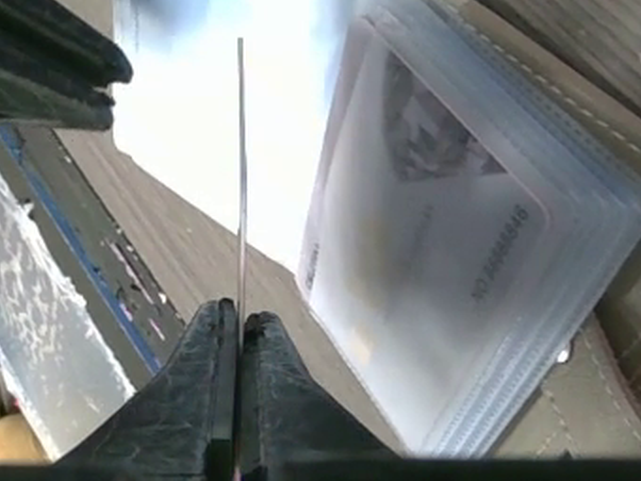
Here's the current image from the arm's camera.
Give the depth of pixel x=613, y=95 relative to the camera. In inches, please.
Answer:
5.1
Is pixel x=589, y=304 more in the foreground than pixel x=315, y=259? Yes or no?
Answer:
yes
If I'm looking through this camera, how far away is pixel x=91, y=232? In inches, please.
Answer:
15.1
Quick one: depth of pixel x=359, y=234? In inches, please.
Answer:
6.8
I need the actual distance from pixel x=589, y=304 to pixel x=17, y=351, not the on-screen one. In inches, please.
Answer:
25.4
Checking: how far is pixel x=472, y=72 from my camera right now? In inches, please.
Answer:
5.2
